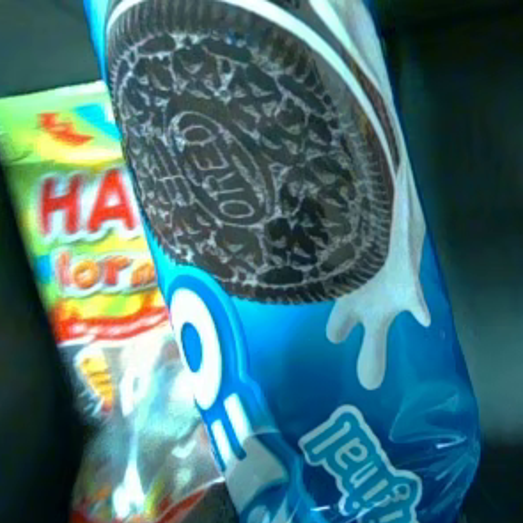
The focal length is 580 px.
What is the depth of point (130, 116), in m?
0.08
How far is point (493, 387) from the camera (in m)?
0.20
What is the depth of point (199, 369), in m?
0.08
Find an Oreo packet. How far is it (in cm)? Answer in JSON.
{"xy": [257, 117], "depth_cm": 7.4}
